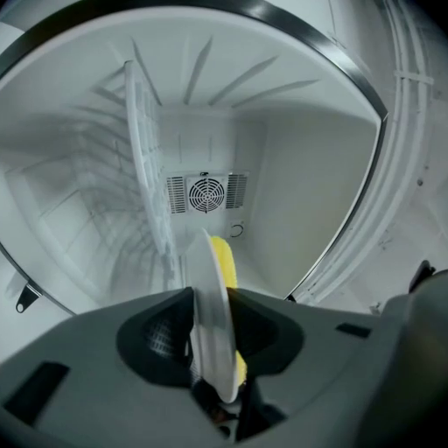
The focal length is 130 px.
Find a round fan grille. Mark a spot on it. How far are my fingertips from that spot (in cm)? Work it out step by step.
Where the fingertips would meet: pixel (221, 285), depth ≈ 11.0 cm
Round fan grille: pixel (207, 192), depth ≈ 28.1 cm
Forward = object depth - fingertip depth = 28.1 - 11.0 = 17.1 cm
Right of the fingertips ≈ -1.8 cm
Down from the fingertips ≈ -12.5 cm
Total distance = √(forward² + right² + down²) = √(17.1² + (-1.8)² + (-12.5)²) = 21.3 cm
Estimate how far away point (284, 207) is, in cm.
23.9
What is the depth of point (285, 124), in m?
0.183
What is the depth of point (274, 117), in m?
0.195
